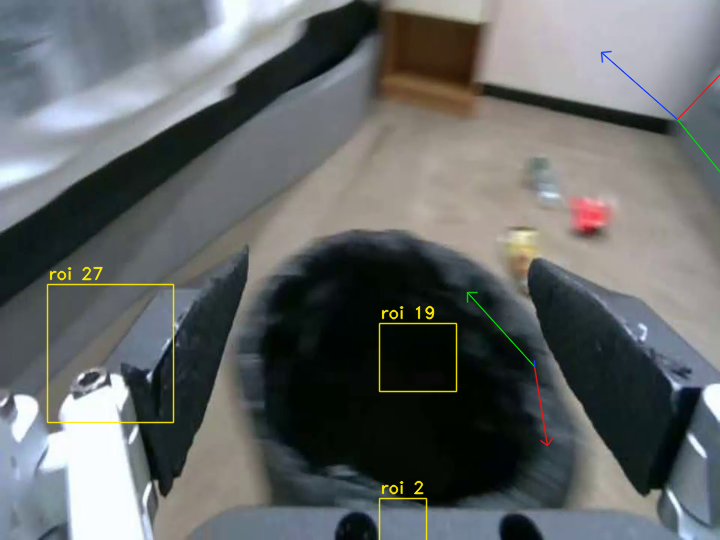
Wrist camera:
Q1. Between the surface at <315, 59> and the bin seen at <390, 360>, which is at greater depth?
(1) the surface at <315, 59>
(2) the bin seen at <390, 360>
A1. 1

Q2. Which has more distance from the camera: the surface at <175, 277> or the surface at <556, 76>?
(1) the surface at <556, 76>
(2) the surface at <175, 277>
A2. 1

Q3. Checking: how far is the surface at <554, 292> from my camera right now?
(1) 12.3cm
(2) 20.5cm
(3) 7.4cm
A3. 1

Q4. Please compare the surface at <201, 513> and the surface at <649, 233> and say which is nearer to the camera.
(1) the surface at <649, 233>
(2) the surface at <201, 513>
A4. 2

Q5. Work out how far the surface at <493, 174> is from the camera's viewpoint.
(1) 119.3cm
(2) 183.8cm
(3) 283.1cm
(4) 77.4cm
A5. 1

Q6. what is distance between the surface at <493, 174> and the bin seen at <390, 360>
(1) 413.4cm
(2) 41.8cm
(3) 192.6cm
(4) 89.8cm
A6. 4

